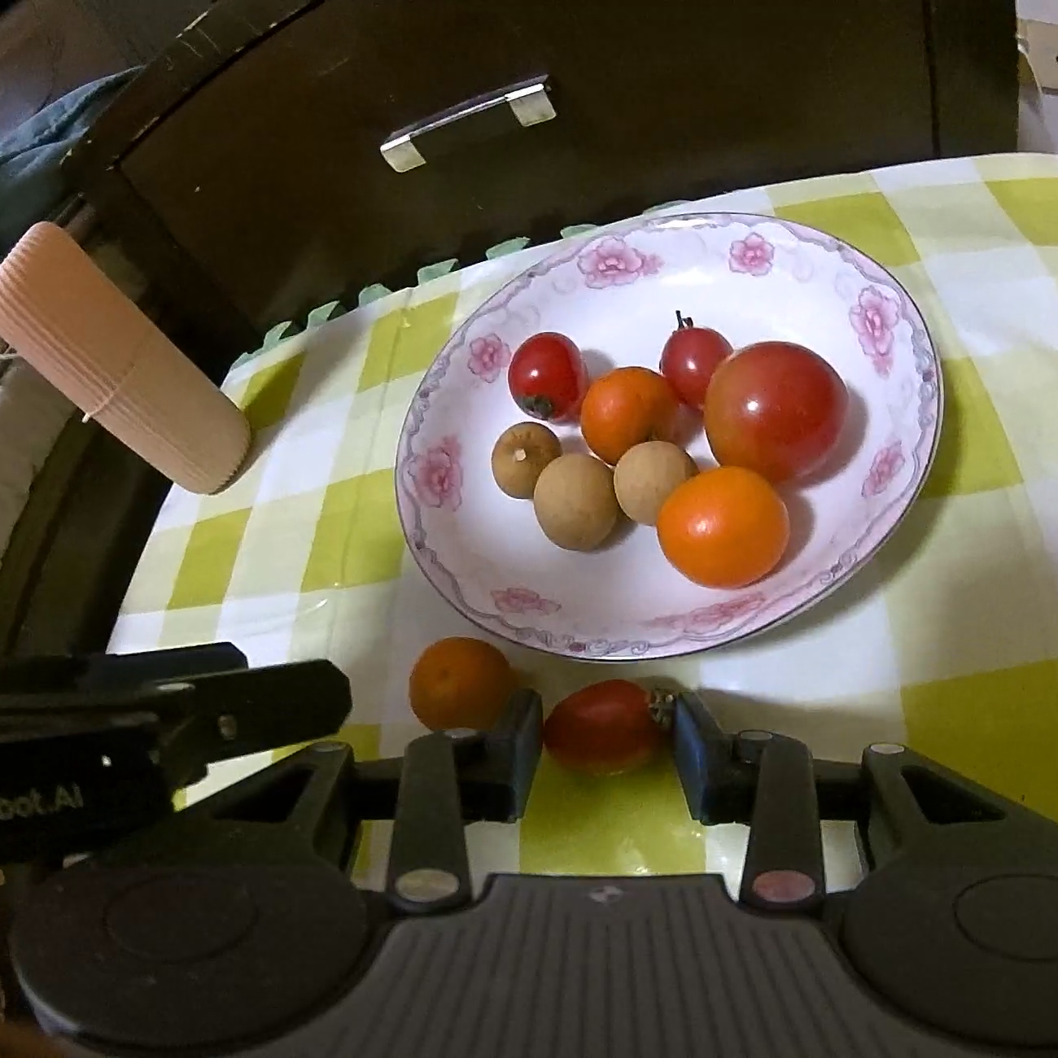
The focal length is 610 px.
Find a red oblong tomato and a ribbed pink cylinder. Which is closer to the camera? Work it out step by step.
Red oblong tomato: pixel (605, 725), depth ≈ 13.4 cm
Ribbed pink cylinder: pixel (111, 359), depth ≈ 20.5 cm
Compare the depths: 13.4 < 20.5
Closer: red oblong tomato
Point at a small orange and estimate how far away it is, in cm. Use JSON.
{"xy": [461, 682], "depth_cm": 17.0}
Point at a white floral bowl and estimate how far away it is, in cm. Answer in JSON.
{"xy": [909, 343], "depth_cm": 15.9}
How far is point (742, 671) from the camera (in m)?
0.169
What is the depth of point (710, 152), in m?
0.247
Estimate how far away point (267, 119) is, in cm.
22.2
